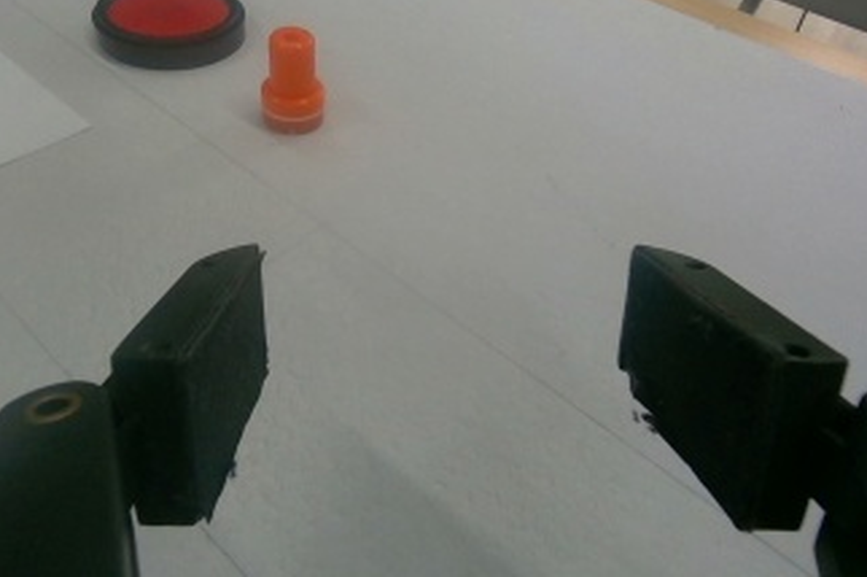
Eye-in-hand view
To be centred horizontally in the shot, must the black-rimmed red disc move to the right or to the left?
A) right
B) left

A

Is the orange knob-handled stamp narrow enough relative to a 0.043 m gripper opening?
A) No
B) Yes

B

